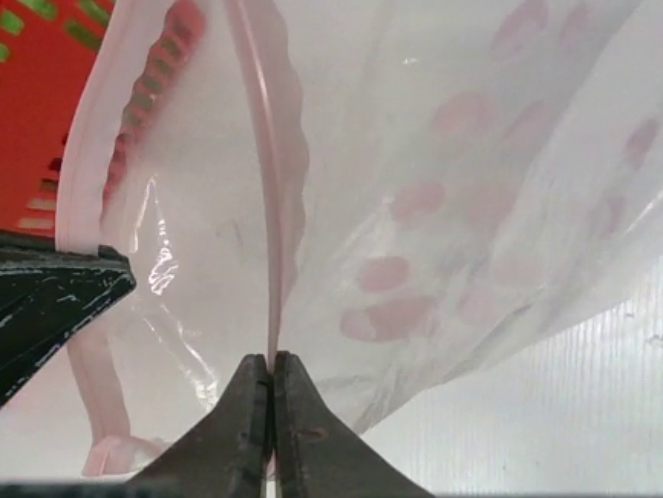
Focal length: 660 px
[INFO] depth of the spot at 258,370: 5.0 inches
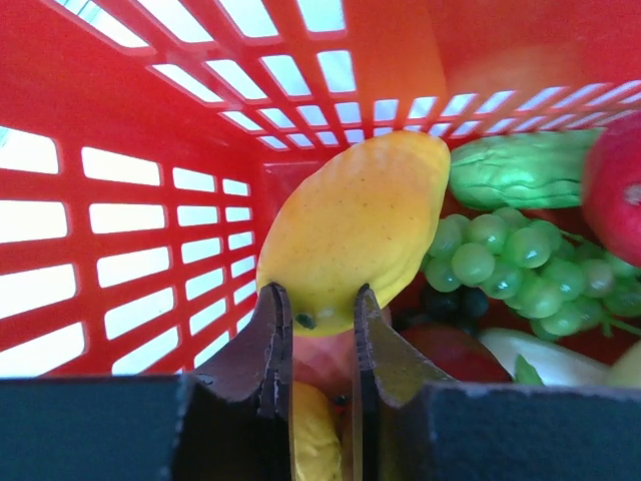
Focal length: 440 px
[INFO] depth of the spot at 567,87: 6.1 inches
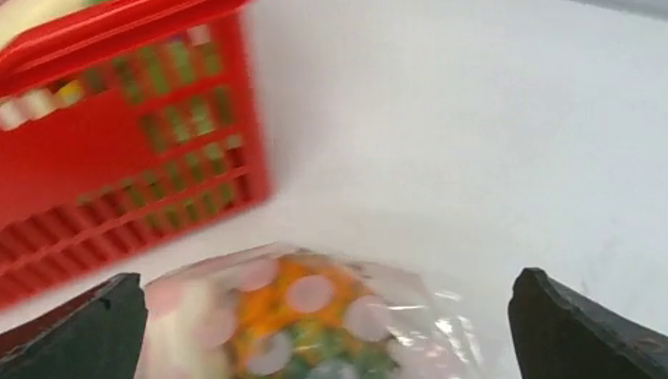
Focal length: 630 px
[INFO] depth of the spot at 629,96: 20.9 inches
